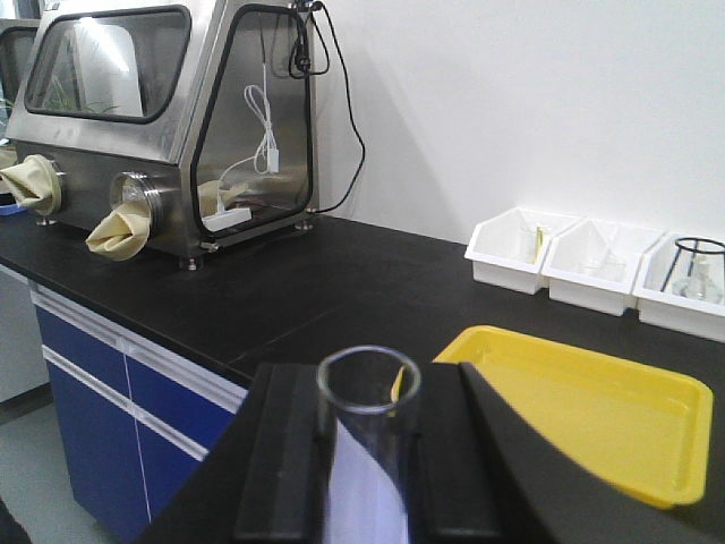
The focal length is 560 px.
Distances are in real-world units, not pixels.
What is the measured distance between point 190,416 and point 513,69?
0.939 meters

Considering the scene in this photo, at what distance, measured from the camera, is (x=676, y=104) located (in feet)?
3.361

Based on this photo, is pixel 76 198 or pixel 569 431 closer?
pixel 569 431

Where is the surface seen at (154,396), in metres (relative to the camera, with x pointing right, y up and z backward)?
(-0.386, -0.267, -1.044)

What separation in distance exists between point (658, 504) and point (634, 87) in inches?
31.33

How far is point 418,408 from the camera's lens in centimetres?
9.8

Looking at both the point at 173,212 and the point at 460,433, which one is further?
the point at 173,212

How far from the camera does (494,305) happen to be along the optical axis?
1.023m

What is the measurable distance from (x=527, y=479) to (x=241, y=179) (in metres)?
1.288

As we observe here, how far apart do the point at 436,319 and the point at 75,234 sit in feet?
3.378

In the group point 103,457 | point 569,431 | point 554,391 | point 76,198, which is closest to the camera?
point 569,431

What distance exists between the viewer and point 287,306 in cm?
102.3

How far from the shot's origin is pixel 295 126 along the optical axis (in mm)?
1389

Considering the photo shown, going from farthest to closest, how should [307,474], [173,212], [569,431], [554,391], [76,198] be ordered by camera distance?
1. [76,198]
2. [173,212]
3. [554,391]
4. [569,431]
5. [307,474]

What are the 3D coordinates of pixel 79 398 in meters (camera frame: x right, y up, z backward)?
(-0.640, -0.331, -1.277)

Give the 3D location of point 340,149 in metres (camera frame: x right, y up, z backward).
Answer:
(-0.060, 0.284, -1.530)

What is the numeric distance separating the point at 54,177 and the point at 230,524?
4.952 feet

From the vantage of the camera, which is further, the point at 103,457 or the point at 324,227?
the point at 324,227

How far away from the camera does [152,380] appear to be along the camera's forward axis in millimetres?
1034

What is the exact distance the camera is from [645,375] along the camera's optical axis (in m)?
0.748

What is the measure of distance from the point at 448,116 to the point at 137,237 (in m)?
0.739

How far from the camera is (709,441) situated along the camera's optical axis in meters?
0.655

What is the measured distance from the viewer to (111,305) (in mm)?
1036
